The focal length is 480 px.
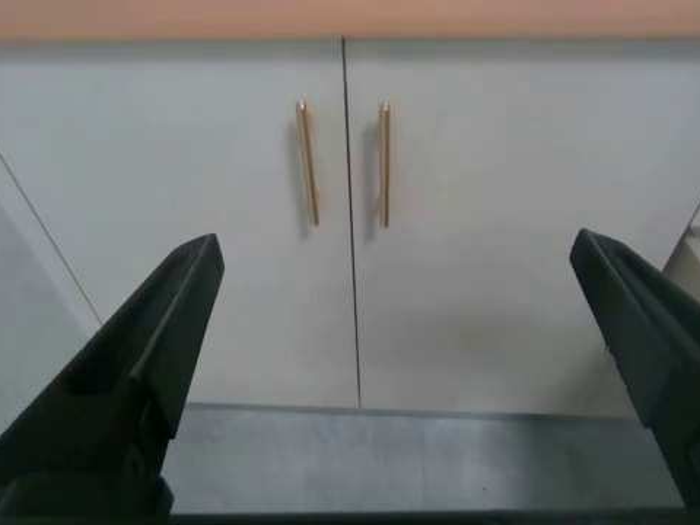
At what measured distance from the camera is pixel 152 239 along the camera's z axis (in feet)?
2.03

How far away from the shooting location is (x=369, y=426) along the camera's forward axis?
3.133ft

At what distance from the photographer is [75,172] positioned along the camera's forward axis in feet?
1.83

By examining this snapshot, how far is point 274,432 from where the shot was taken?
3.119 ft

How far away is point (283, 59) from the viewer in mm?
453

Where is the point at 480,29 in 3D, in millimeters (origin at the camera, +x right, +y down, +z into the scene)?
(113, -201, 410)

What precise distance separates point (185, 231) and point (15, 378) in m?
0.30

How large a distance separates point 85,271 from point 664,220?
751 millimetres

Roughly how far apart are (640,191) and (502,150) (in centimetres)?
17.4

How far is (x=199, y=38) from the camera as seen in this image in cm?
43.9

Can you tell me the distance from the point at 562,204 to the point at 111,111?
1.653ft

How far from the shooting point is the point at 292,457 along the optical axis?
915 mm

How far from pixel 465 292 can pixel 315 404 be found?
378mm

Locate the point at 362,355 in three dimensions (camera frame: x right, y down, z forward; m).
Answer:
(0.019, 0.148, 0.761)

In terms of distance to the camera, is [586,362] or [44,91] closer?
[44,91]

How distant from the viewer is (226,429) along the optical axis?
95.8cm

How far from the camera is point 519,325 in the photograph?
0.69m

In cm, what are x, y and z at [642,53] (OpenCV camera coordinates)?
(26.8, -19.2, 42.8)

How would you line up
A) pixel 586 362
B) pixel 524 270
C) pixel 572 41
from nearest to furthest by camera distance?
pixel 572 41
pixel 524 270
pixel 586 362

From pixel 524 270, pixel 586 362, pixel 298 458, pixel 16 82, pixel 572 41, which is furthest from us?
pixel 298 458

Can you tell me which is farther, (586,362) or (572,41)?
(586,362)

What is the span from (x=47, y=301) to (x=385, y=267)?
1.576 ft

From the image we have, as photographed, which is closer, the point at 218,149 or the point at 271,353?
the point at 218,149
